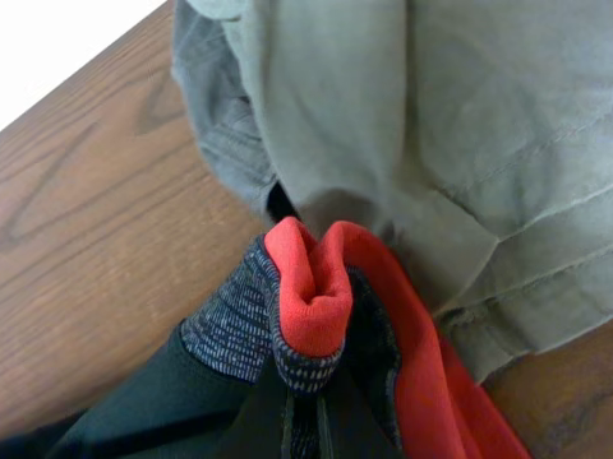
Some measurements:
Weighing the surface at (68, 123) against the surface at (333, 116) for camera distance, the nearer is the surface at (333, 116).
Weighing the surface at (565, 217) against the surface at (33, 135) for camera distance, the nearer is the surface at (565, 217).
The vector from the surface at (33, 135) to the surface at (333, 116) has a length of 29 cm.
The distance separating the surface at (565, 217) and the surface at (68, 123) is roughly 32 cm.
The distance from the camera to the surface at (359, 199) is 12 cm.
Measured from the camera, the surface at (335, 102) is 12 cm away.
